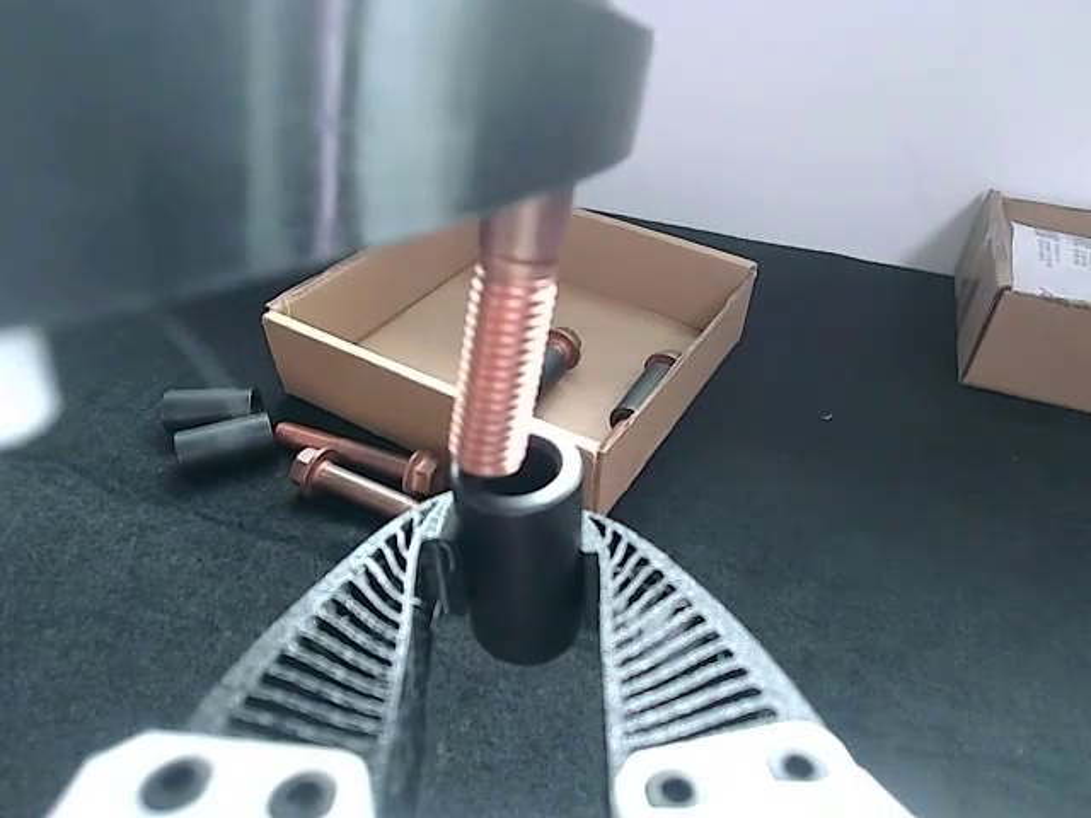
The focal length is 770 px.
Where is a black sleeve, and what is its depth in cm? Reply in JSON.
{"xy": [520, 581], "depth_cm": 11.7}
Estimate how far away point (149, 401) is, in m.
0.338
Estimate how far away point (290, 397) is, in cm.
33.7
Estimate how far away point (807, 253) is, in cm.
46.4
